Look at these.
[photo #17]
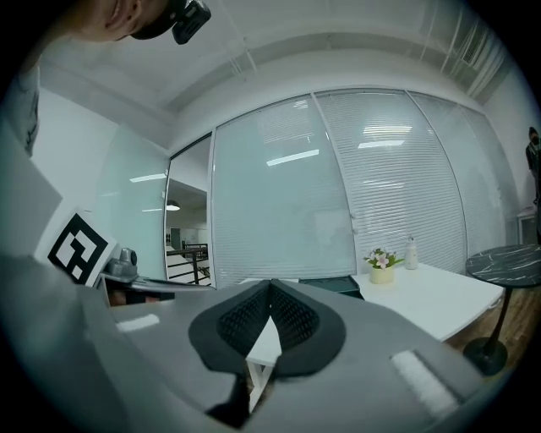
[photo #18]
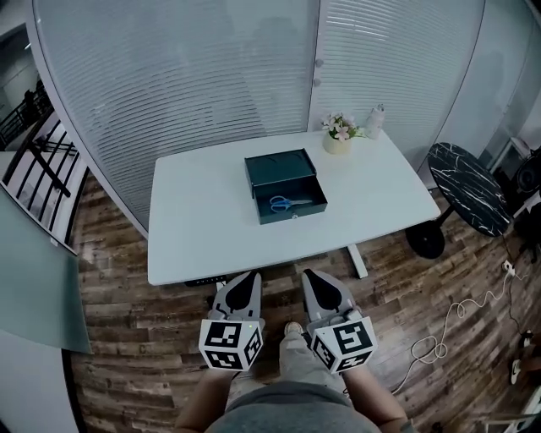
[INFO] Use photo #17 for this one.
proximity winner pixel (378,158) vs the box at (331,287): The box at (331,287).
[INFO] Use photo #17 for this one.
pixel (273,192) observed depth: 37.7 inches.
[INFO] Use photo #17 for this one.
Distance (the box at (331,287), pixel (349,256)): 14.4 inches.
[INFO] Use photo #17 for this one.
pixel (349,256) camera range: 28.8 inches.
